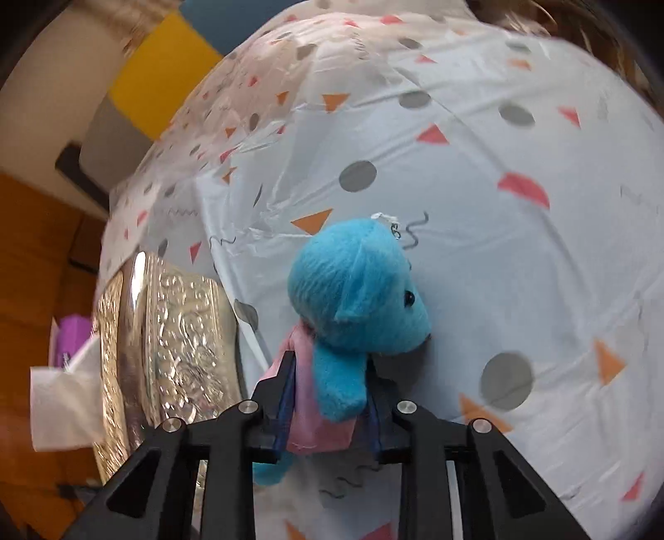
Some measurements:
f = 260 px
The picture puts the surface at (524,380) at a depth of ten centimetres.
The distance from the camera to the surface at (190,391) is thirteen centimetres.
The surface at (518,349) is at a depth of ten centimetres.
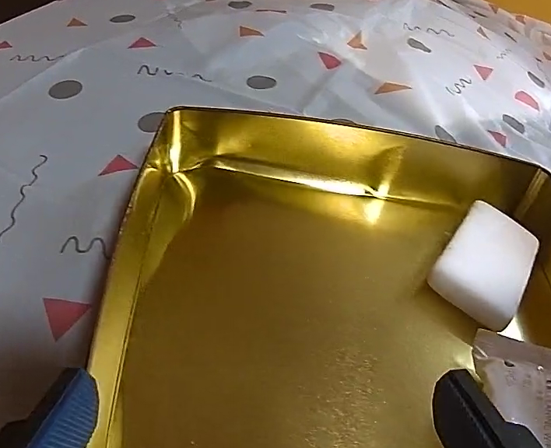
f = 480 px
The picture puts the surface at (300,394) at a depth of twenty-two centimetres.
The distance from the camera to the surface at (386,12) is fifty-five centimetres.
The surface at (461,300) is at a depth of twenty-six centimetres.
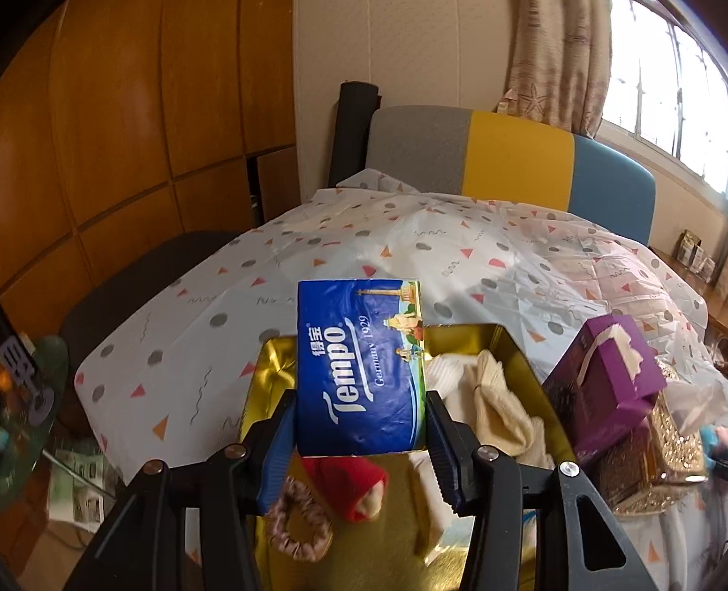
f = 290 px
The picture puts the surface at (479,313) at a depth of forty-one centimetres.
The distance from the camera to the surface at (460,316) is forty centimetres.
The surface at (561,240) is at a depth of sixty-eight centimetres.
